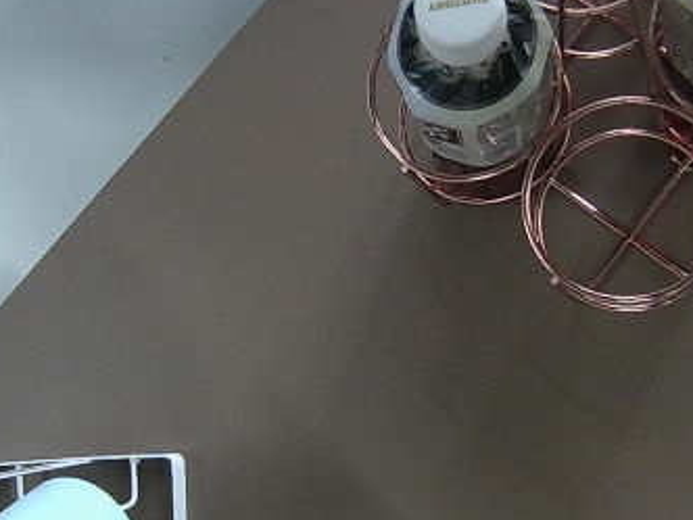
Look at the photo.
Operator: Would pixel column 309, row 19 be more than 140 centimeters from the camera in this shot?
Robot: No.
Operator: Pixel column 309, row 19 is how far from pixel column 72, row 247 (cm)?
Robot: 19.9 centimeters.
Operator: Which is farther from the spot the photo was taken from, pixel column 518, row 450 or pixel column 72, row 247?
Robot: Pixel column 72, row 247.
